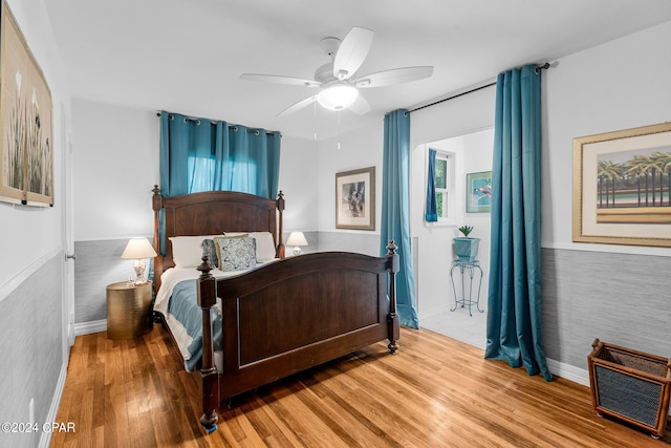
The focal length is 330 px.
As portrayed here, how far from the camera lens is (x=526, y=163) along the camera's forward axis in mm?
2682

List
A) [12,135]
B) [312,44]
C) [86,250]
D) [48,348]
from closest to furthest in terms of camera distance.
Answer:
[12,135], [48,348], [312,44], [86,250]

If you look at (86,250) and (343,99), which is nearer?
(343,99)

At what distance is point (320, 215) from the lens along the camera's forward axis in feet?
17.6

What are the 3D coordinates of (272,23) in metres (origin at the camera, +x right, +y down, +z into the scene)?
(-0.41, -1.28, 2.12)

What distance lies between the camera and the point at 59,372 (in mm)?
2338

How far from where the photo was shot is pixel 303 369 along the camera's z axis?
8.11ft

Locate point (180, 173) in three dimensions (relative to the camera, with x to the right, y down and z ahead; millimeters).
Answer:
(-1856, -604, 3971)

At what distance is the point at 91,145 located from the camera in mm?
3551

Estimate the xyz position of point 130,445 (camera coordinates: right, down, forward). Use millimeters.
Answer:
(-1144, 1234, 1846)

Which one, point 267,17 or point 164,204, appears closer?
point 267,17

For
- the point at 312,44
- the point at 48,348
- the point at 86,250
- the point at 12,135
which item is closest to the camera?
the point at 12,135

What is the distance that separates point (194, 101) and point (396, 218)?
2.56m

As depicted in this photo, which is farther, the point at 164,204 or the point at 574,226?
the point at 164,204

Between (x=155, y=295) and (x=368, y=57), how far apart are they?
332 centimetres

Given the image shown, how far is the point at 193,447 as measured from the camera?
184cm

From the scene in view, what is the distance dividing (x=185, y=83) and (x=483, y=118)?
2.80m

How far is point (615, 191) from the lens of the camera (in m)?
2.34

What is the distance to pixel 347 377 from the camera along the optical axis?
2.64 m

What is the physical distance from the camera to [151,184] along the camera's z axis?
3.89 metres

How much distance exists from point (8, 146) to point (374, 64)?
2340mm

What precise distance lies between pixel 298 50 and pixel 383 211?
2.07 metres

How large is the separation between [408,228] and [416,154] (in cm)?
87
